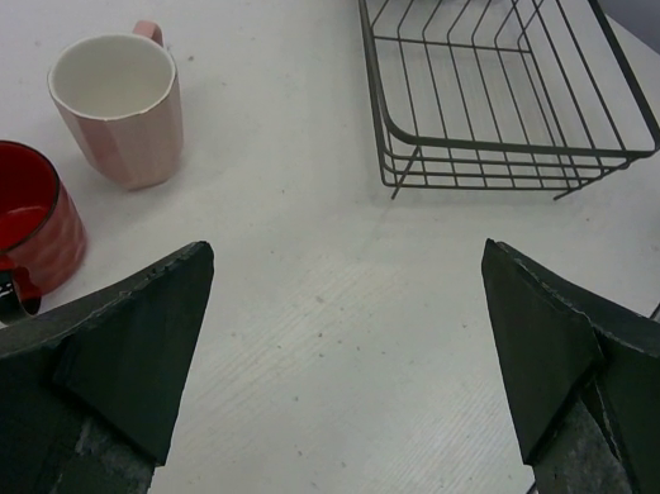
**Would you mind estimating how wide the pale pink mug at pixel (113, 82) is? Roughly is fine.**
That'd be about 8 cm.

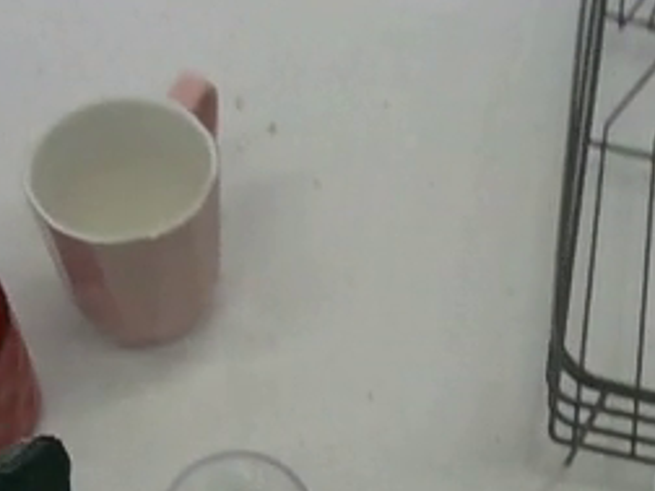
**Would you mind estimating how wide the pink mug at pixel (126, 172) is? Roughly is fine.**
That'd be about 8 cm.

